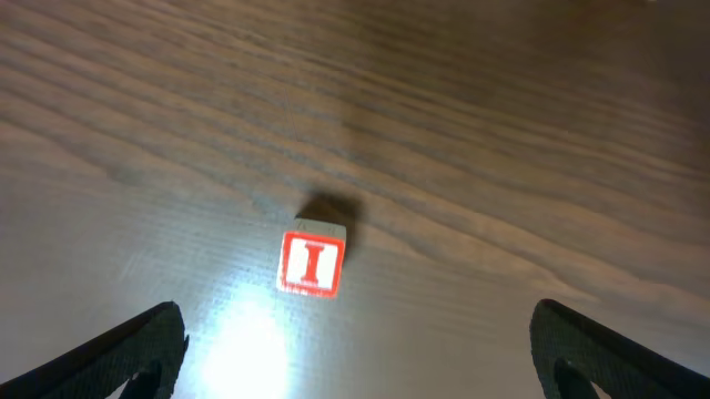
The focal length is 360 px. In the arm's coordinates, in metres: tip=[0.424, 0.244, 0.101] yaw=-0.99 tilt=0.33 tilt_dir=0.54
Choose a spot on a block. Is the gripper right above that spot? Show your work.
Block: at (314, 243)
Where the gripper would land: (349, 241)
Error right in the image ≈ -0.017 m
Error up in the image ≈ 0.007 m
Image right, in the arm's axes = (cos(yaw), sin(yaw)) = (cos(-0.99), sin(-0.99)) = (0.549, -0.836)
Image up, in the arm's axes = (-sin(yaw), cos(yaw)) = (0.836, 0.549)
Move = error right × image right + error up × image up = -0.017 × (0.549, -0.836) + 0.007 × (0.836, 0.549) = (-0.003, 0.018) m
Goal = tip + move = (0.424, 0.244) + (-0.003, 0.018) = (0.421, 0.262) m
Distance to move = √((-0.003)² + 0.018²) = 0.018 m
Lined up (within 0.02 m)? 0.018 < 0.02, so yes
